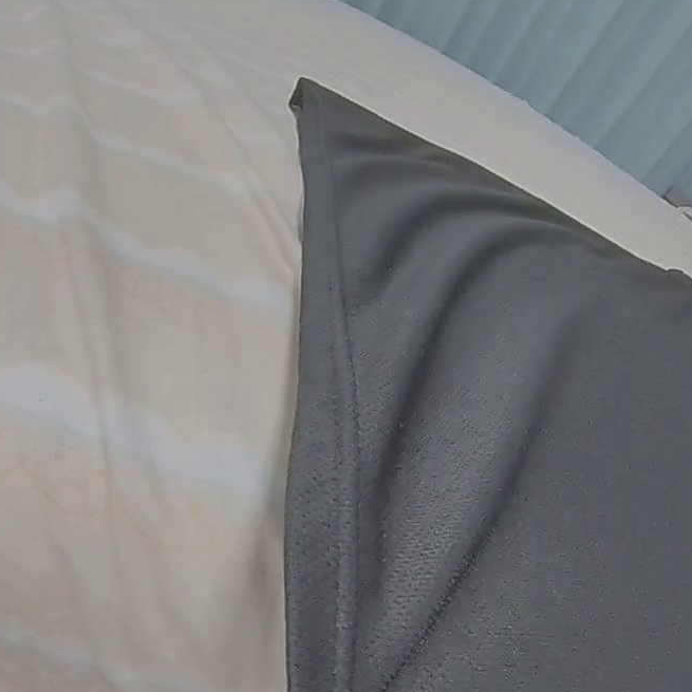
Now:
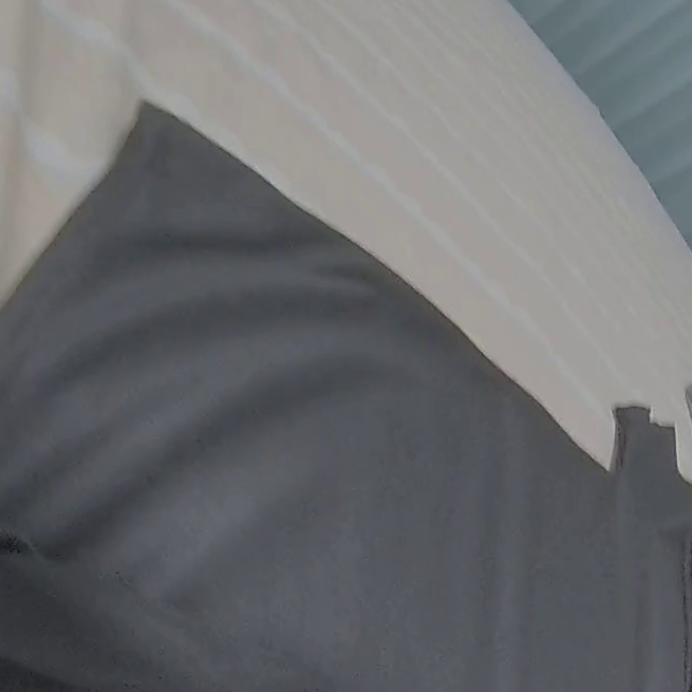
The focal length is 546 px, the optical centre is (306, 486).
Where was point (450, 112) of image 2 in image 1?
[437, 113]
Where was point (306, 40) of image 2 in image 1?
[329, 79]
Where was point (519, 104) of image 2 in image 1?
[473, 105]
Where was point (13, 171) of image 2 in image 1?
[233, 139]
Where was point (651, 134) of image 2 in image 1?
[575, 109]
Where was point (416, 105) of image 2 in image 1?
[415, 110]
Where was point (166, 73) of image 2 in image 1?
[272, 98]
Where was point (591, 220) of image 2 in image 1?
[565, 172]
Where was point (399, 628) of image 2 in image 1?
[599, 379]
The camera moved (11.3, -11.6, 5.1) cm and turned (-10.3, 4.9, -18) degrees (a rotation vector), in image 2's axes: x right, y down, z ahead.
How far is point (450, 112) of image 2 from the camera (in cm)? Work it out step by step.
In image 1: (437, 113)
Lens distortion: too large to triangulate
Estimated depth ≈ 41.9 cm
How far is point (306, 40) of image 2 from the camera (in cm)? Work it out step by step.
In image 1: (329, 79)
Lens distortion: too large to triangulate
Estimated depth ≈ 31.4 cm
